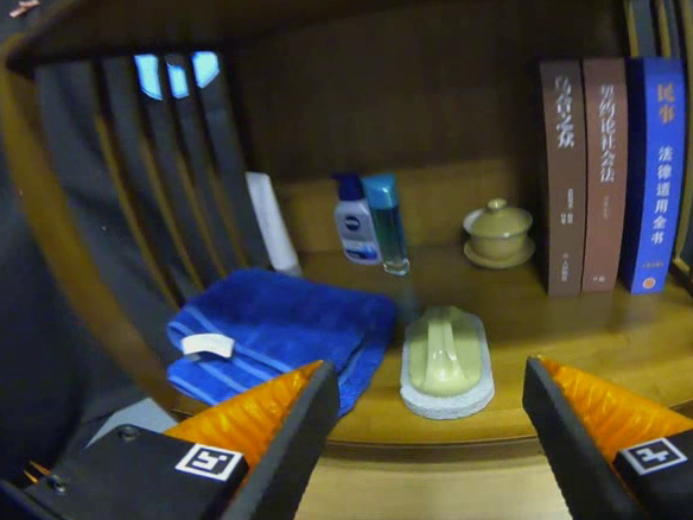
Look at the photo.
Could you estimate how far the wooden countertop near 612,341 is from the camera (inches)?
~11.1 in
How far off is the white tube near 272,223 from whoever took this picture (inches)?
~19.4 in
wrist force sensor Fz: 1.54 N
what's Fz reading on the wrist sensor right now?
Fz is reading 1.54 N.
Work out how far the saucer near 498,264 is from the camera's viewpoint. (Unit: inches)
~16.8 in
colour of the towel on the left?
bright blue
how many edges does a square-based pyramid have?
eight
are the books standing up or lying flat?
standing upright
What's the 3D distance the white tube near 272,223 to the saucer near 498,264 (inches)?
~11.3 in
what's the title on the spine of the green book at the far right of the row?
The book at the far right of the row is blue, not green.
